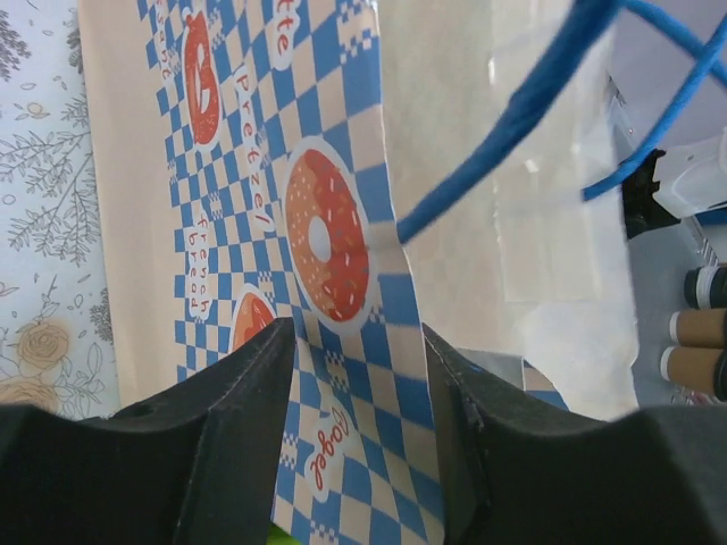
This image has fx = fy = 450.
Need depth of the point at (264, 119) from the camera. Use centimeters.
15.3
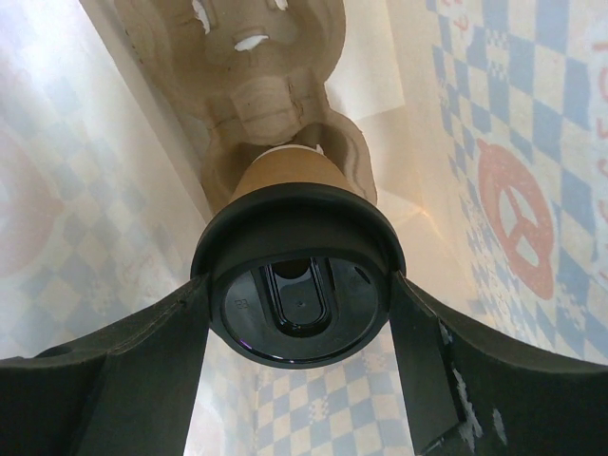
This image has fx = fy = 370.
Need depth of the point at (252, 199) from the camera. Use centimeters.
13.6
